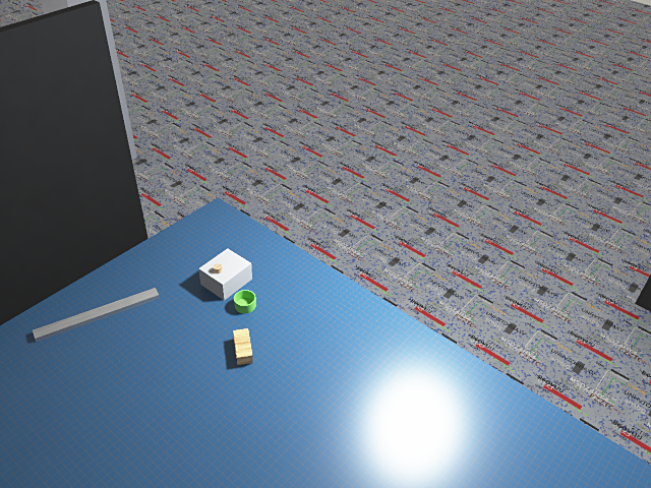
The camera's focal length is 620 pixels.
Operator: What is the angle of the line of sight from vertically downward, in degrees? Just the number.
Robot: 48
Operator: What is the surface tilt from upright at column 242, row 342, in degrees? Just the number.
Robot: 90
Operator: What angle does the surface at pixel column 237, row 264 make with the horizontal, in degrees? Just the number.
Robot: 1
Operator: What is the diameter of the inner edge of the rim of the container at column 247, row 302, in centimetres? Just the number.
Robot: 3.3
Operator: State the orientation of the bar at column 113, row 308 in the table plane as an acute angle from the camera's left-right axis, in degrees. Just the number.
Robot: 30
